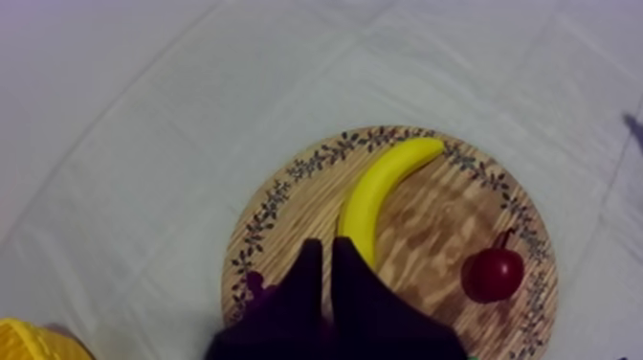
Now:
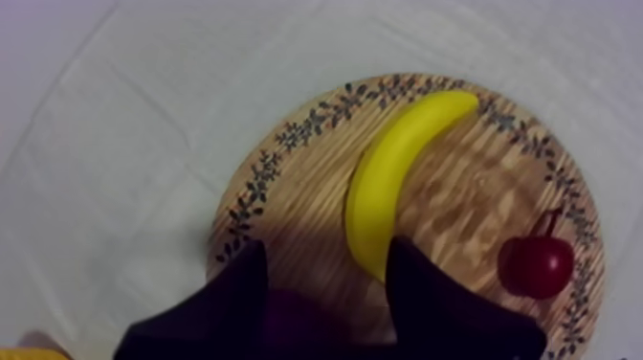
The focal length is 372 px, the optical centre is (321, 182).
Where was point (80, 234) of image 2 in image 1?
[113, 239]
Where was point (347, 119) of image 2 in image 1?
[342, 159]
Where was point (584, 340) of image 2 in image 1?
[542, 343]
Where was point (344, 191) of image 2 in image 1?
[337, 214]
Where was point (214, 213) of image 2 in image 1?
[234, 226]
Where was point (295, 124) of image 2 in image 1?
[302, 161]
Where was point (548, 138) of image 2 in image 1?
[503, 175]
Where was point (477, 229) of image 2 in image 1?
[444, 246]
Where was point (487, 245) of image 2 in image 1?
[452, 260]
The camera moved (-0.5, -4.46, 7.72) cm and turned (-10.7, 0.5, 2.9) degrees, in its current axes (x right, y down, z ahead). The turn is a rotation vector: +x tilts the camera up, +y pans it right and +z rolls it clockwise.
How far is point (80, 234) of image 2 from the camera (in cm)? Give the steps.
Match in image 1: (113, 239)
Lens distortion: too large to triangulate
Estimated depth ≈ 31.8 cm
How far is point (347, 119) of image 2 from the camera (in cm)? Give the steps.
Match in image 1: (342, 159)
Lens distortion: small
Without the rotation = (342, 159) rotated by (10.7, -0.5, -2.9) degrees = (336, 87)
Disparity in y = 87 - 119 = -32 px
Pixels from centre = 87 - 182 = -95 px
Depth = (focal length × move down - pixels from centre × move ahead) / disparity = (372 × (-4.46) - (-95) × 7.72) / (-32) = (-1659.12 - (-733.4)) / (-32) = -925.72 / (-32) = 28.9 cm
